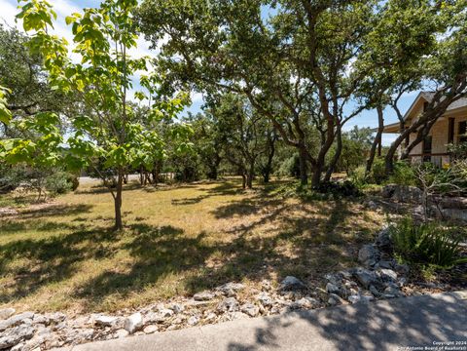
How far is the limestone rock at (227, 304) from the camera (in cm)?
280.7
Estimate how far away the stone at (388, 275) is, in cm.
333.8
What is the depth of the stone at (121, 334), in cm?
243.8
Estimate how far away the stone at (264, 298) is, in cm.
292.9
